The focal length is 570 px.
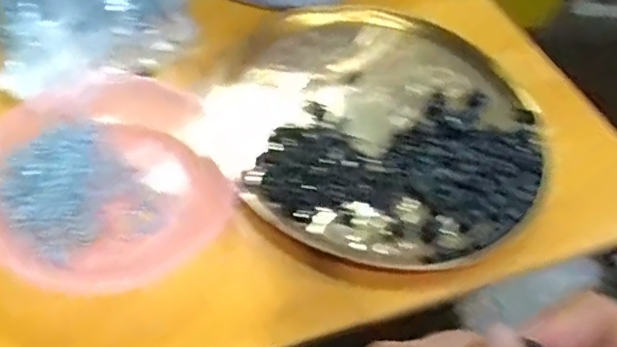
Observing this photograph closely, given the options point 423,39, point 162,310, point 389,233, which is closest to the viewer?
point 162,310

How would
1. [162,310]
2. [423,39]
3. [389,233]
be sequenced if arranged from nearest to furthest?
[162,310] < [389,233] < [423,39]

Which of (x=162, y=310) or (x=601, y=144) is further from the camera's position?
(x=601, y=144)

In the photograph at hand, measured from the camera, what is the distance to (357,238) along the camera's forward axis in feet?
1.477

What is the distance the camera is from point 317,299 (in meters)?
0.436

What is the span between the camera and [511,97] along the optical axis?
21.80 inches

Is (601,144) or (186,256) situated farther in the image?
(601,144)

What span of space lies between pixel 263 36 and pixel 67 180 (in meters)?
0.242

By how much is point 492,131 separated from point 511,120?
0.025 metres

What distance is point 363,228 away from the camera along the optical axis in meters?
0.456

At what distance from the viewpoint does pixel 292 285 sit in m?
0.435

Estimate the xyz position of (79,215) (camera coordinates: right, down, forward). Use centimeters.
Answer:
(-17.3, 3.2, 42.1)

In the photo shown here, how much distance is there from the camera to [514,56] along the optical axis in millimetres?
623

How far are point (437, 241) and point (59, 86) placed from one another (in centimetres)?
33.6

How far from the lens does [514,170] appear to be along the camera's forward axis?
502 mm

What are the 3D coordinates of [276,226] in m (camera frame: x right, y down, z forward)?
(-0.025, 0.040, 0.438)

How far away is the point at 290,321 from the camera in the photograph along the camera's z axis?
0.433 meters

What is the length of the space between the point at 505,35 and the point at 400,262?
0.323 metres

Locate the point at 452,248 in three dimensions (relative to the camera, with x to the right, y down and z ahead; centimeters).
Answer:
(10.9, 5.7, 45.9)

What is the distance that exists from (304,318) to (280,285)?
30mm

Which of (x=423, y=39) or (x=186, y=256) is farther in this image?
(x=423, y=39)

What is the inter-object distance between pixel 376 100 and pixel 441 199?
0.113m

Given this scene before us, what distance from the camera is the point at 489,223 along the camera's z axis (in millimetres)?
473
